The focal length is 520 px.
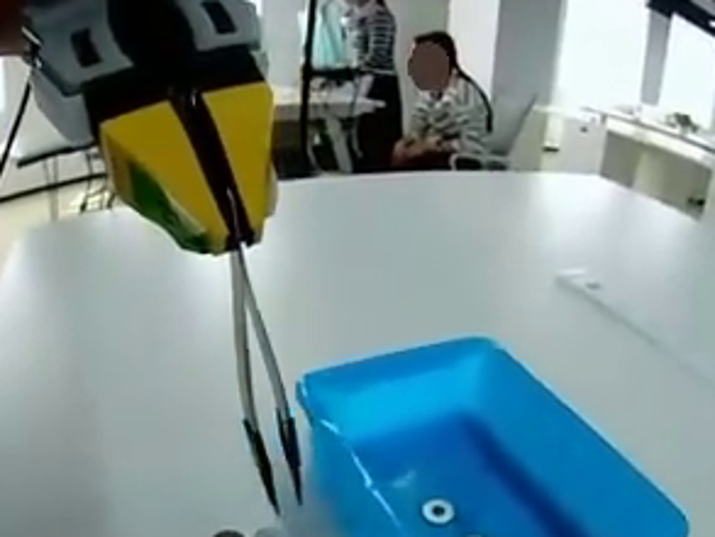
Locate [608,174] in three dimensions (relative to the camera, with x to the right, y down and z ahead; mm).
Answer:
(1557, -672, 2984)

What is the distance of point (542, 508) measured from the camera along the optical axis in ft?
0.77

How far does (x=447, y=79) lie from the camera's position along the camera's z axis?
2223mm

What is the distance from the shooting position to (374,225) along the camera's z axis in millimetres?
639

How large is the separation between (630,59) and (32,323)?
5.79m

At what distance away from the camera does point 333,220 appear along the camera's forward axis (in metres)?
0.65

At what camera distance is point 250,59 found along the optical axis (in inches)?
5.98

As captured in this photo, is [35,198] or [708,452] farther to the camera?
[35,198]

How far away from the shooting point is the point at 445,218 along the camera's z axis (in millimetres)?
691

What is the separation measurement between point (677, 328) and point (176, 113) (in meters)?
0.49

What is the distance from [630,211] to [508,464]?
0.78 meters

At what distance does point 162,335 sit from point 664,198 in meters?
3.46

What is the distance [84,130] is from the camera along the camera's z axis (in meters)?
0.14

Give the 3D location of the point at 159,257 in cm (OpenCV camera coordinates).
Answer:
(-21.5, -2.0, 54.0)

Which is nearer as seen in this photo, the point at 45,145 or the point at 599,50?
the point at 45,145

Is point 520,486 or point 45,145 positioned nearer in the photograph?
point 520,486

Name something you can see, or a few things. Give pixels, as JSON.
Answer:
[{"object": "tweezers", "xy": [245, 362]}]

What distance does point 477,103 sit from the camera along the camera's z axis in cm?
227.7
